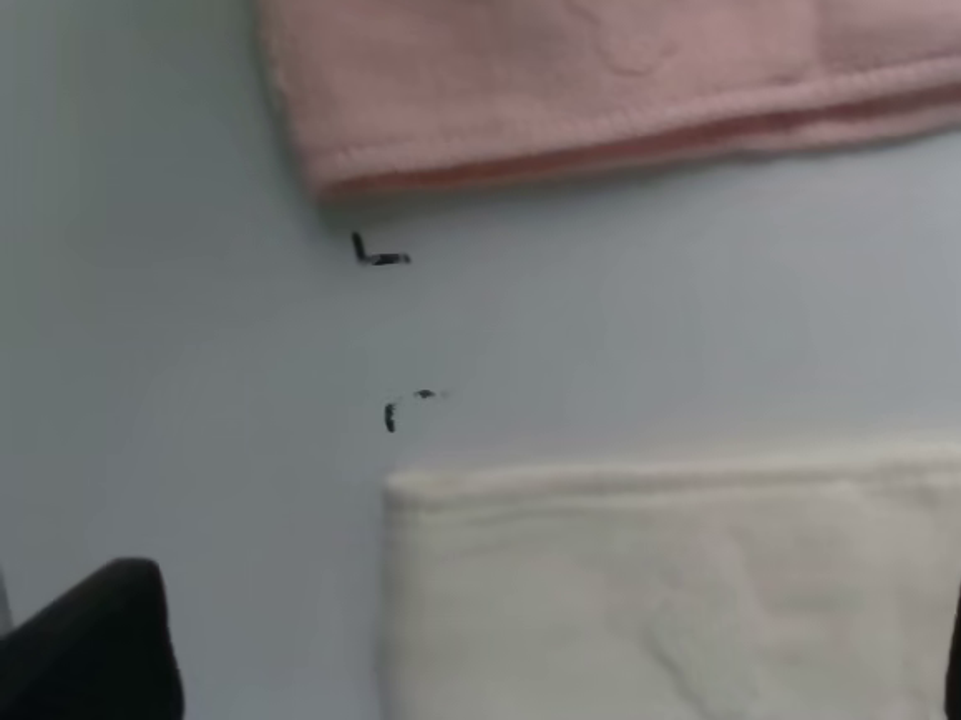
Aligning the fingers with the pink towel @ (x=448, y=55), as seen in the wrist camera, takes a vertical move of 1.9 in up.
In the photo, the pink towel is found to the left of the gripper.
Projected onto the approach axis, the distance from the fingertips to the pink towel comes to 4.5 in.
